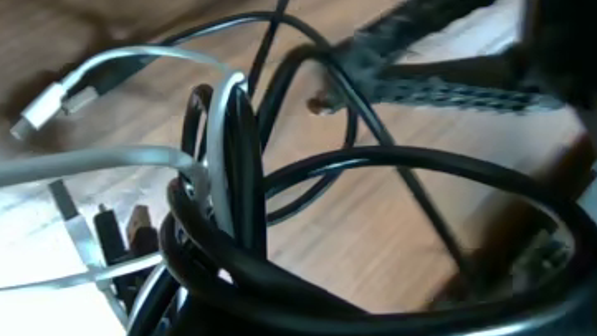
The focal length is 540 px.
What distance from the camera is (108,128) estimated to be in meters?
0.209

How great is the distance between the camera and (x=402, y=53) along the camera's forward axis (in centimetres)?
14.7

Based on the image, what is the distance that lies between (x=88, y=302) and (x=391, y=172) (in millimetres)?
180

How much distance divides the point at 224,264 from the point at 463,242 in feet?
1.053

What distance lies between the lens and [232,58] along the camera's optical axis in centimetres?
23.9

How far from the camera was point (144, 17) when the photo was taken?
8.25 inches

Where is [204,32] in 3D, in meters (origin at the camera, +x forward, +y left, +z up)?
(0.227, 0.041, 0.059)

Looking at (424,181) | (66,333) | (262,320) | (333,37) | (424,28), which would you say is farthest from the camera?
(424,181)

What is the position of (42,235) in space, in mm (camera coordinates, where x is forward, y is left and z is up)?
(201, 99, -26)

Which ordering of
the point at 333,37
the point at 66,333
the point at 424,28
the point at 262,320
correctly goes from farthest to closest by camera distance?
1. the point at 333,37
2. the point at 66,333
3. the point at 424,28
4. the point at 262,320

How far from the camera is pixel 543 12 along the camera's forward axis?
14.5 cm

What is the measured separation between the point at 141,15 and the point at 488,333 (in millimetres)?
175

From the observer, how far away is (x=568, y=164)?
1.471 feet

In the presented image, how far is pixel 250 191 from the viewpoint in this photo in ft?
0.312

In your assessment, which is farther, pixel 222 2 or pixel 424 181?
pixel 424 181

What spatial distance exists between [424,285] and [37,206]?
247 mm

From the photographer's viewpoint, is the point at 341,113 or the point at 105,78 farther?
the point at 341,113

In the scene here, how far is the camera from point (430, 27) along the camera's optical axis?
0.140 m

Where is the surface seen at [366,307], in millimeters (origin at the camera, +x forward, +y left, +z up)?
(326, -38, -80)

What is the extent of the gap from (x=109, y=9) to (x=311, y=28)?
103 millimetres

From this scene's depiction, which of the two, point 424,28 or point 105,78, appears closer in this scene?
point 424,28

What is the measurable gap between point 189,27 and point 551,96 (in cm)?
14.0

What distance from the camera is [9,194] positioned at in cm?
19.0
